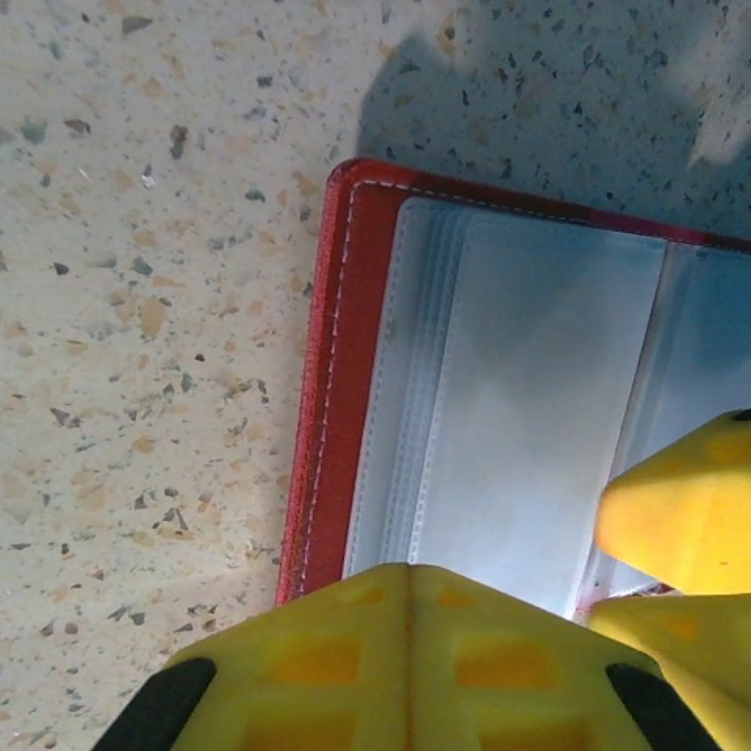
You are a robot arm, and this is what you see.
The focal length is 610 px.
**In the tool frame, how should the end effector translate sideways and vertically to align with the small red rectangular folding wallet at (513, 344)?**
right by 1.8 centimetres / up by 2.8 centimetres

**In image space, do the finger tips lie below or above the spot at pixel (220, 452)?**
below

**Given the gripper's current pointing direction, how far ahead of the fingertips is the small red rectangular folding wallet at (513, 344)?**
approximately 3.3 centimetres

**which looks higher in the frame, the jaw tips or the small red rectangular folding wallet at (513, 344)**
the small red rectangular folding wallet at (513, 344)

